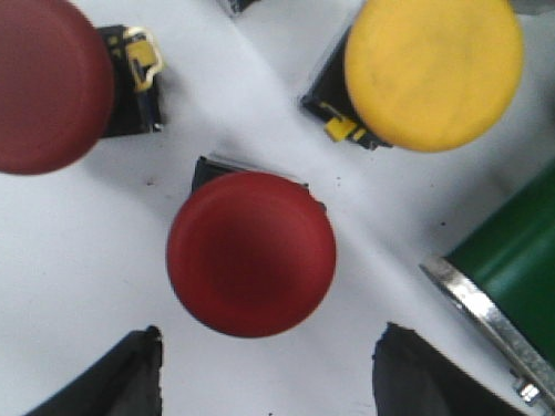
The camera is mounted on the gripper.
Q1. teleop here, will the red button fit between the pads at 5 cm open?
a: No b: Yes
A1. b

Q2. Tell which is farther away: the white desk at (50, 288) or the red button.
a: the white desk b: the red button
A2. a

